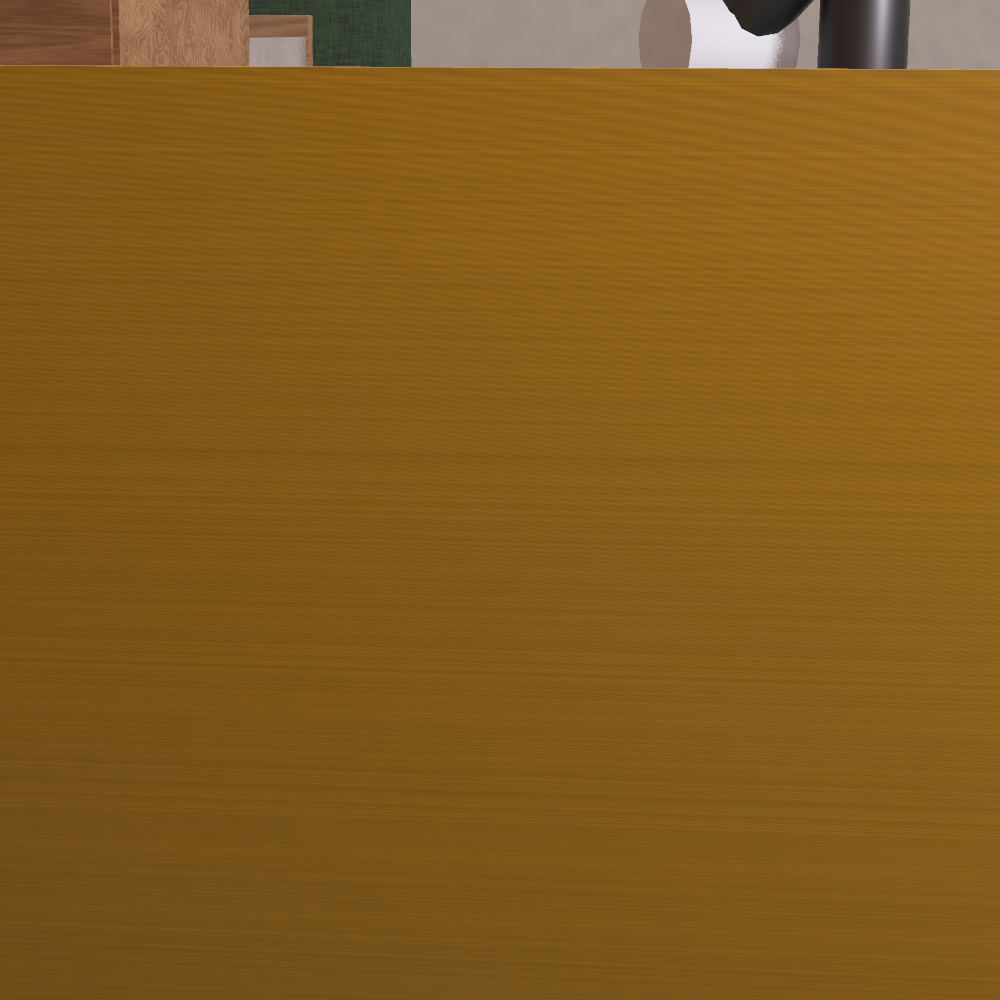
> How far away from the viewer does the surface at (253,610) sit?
144cm
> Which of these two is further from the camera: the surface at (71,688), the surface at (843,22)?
the surface at (843,22)
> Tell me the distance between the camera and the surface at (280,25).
224cm
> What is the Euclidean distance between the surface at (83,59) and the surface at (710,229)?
65cm
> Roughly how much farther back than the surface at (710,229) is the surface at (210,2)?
60cm
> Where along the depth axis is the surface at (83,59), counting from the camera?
182cm
